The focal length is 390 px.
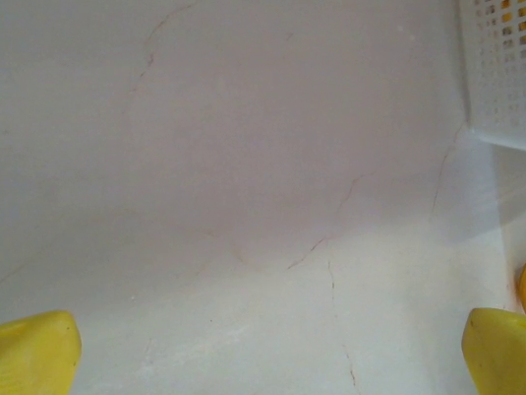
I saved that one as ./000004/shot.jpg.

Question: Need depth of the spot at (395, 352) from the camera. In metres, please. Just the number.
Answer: 0.319

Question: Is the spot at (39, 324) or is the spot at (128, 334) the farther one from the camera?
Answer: spot at (128, 334)

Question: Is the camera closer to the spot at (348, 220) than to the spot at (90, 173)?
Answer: No.

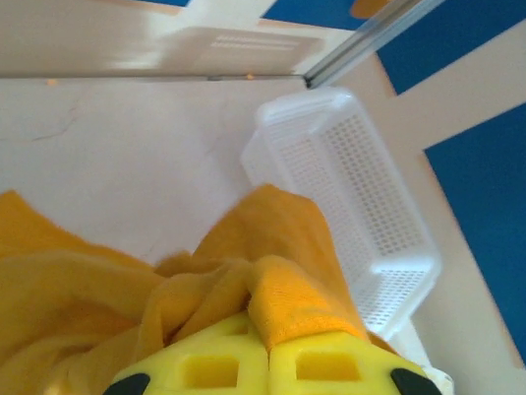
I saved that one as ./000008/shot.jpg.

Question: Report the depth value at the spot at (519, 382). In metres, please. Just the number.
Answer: 0.677

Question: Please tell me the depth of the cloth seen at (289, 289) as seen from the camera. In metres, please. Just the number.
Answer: 0.081

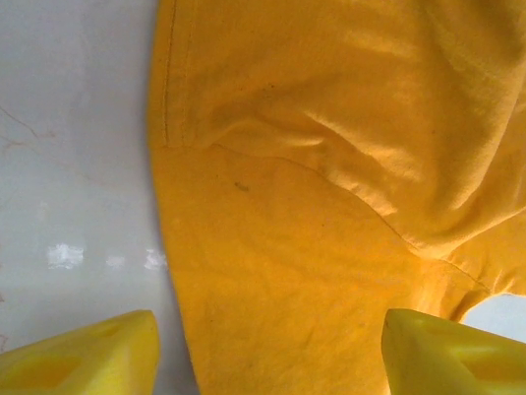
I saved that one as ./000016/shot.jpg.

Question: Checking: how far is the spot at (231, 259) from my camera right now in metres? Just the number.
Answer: 0.175

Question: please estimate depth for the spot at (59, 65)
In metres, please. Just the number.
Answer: 0.131

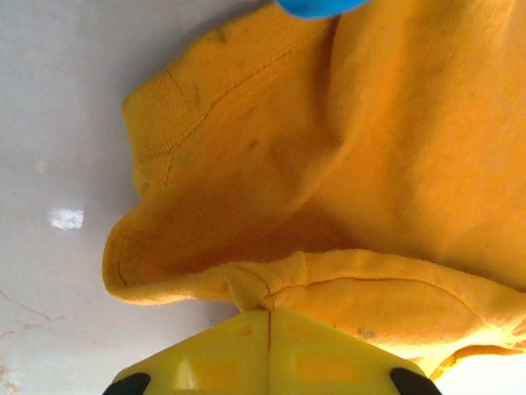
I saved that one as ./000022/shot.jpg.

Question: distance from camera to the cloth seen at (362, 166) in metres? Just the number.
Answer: 0.154

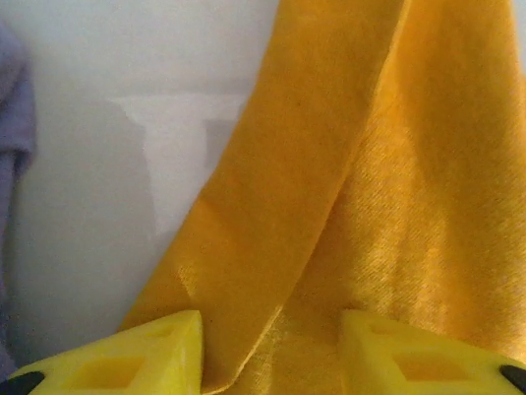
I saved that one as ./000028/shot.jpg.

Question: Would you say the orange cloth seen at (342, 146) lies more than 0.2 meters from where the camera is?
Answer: No.

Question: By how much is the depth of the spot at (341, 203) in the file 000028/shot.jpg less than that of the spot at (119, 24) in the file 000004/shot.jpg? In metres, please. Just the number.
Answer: 0.096

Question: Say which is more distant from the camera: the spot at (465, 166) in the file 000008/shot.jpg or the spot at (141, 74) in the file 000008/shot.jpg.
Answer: spot at (465, 166) in the file 000008/shot.jpg

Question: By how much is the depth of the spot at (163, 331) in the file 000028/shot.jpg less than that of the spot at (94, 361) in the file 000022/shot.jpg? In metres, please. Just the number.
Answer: 0.101

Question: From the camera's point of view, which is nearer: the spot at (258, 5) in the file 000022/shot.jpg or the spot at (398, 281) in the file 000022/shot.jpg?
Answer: spot at (258, 5) in the file 000022/shot.jpg

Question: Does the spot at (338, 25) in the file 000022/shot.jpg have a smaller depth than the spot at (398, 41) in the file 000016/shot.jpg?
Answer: Yes.

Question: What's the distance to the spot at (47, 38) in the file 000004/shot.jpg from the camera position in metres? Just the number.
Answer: 0.169

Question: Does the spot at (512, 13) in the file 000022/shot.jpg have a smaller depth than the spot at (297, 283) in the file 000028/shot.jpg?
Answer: No.

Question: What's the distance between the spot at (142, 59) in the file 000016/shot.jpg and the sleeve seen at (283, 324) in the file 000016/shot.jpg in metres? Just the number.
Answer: 0.134

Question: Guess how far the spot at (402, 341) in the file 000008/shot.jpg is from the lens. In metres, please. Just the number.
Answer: 0.682

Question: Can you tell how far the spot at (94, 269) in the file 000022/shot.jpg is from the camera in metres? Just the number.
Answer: 0.157

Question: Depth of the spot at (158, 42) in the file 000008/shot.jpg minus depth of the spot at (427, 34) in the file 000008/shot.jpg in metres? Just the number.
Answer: -0.162

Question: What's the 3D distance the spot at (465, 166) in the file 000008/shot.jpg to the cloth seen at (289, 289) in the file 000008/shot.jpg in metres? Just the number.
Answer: 0.676

